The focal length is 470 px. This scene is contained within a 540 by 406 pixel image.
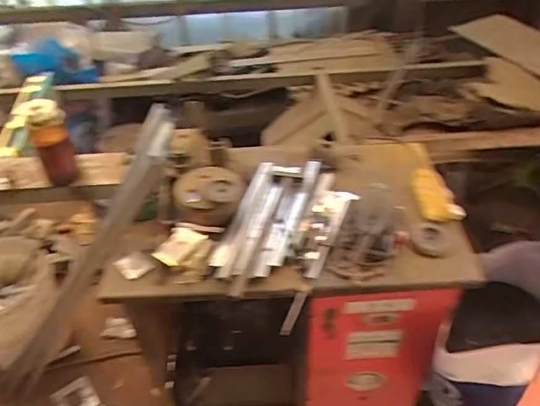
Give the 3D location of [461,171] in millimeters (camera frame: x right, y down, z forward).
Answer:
(867, -144, 2140)

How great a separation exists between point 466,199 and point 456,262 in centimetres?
125.9

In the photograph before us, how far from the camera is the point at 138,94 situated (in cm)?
200.6

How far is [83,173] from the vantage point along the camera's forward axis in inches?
46.83

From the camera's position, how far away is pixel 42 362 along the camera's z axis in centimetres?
174.1

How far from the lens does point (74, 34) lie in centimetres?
218.3

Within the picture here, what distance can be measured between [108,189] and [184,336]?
26.89 inches

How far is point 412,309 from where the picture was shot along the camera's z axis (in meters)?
1.09

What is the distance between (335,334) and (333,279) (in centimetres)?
23.2

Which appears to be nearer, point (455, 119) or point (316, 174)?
point (316, 174)

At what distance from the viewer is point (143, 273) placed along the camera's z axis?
995 millimetres

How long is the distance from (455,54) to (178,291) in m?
2.06

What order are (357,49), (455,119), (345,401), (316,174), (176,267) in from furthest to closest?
(357,49) > (455,119) > (345,401) > (316,174) > (176,267)

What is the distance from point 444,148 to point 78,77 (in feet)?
4.93

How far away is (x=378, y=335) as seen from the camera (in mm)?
1180

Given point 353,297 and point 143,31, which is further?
point 143,31

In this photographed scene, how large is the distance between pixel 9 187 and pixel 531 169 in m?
2.34

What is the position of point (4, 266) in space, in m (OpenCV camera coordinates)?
(-0.914, 0.218, 1.623)

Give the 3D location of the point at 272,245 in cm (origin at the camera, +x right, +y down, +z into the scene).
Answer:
(0.6, 9.4, 105.1)

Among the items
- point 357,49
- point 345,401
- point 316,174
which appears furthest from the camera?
point 357,49

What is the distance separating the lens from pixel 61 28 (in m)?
2.27

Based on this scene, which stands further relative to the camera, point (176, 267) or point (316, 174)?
point (316, 174)

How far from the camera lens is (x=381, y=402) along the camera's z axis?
4.669 ft
